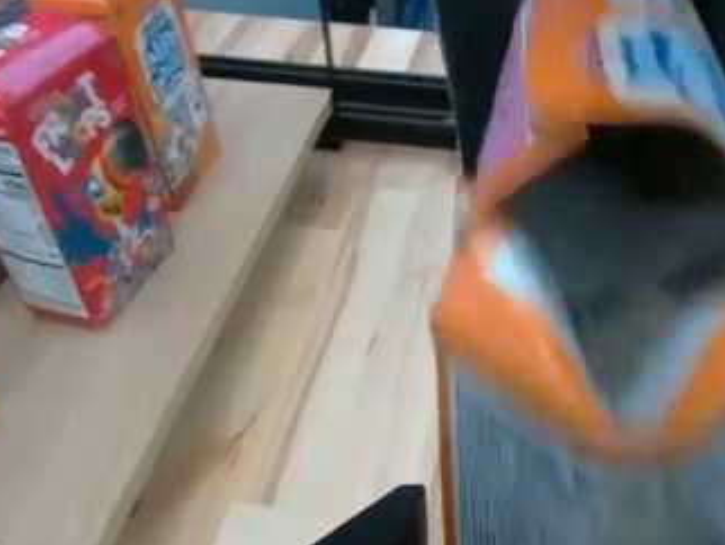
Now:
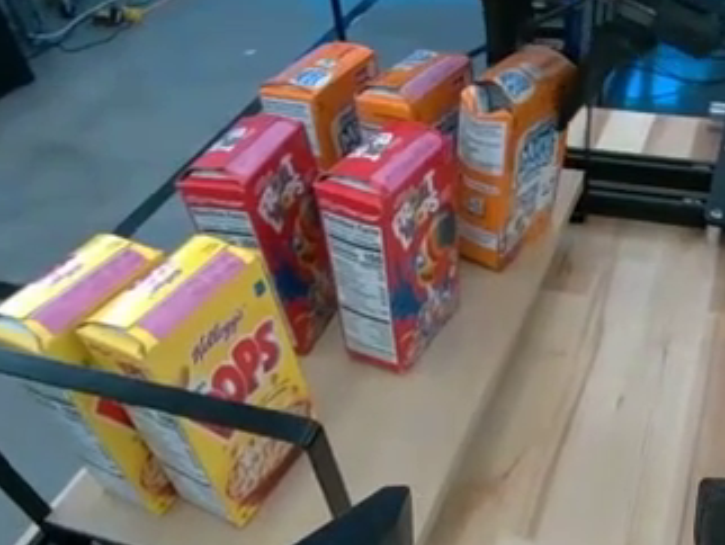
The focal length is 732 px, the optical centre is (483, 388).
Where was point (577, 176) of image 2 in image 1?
[319, 95]
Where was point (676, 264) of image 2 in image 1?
[438, 191]
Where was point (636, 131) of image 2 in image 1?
[401, 48]
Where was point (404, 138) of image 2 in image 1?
[42, 31]
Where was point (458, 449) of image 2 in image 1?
[165, 411]
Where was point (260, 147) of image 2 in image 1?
out of view
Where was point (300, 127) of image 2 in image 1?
out of view
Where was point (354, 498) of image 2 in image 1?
[30, 484]
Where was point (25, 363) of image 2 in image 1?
out of view
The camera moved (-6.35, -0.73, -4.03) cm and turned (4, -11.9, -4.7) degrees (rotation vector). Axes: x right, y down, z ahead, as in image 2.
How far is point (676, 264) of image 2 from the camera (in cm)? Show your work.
In image 1: (438, 191)
Lens distortion: small
Corrected for the turn = (438, 191) rotated by (-4, 11.9, 4.7) degrees = (604, 246)
Parallax in x = 604 - 676 = -72 px
Pixels from centre = 604 - 483 = 121 px
Depth = (focal length * move right - pixels from centre * move ahead) / parallax = (732 * (-6.35) - 121 * (-4.03)) / (-72) = (-4648.2 - (-487.63)) / (-72) = -4160.57 / (-72) = 57.8 cm
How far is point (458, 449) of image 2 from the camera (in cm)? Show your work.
In image 1: (165, 411)
Lens distortion: small
Corrected for the turn = (165, 411) rotated by (-4, 11.9, 4.7) degrees = (329, 441)
Parallax in x = 329 - 458 = -129 px
Pixels from centre = 329 - 483 = -154 px
Depth = (focal length * move right - pixels from centre * move ahead) / parallax = (732 * (-6.35) - (-154) * (-4.03)) / (-129) = (-4648.2 - 620.62) / (-129) = -5268.82 / (-129) = 40.8 cm
